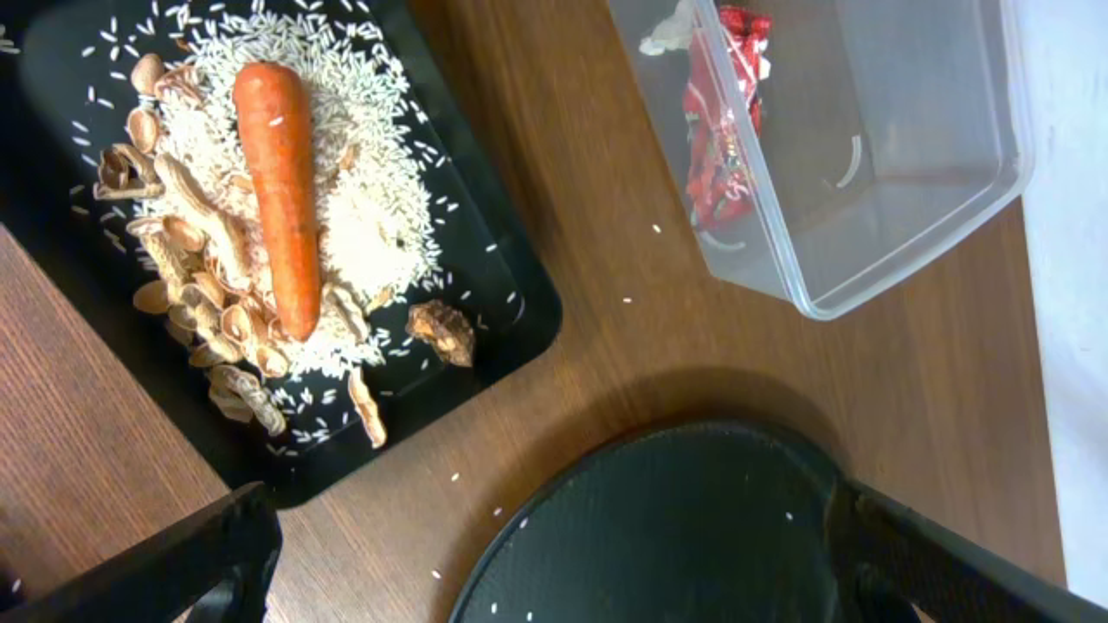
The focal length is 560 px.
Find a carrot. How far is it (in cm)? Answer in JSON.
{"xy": [270, 94], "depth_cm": 24.9}
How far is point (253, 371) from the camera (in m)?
0.291
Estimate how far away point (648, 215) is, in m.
0.359
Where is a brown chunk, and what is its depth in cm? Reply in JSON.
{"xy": [440, 327], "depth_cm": 30.6}
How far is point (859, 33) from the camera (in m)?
0.377
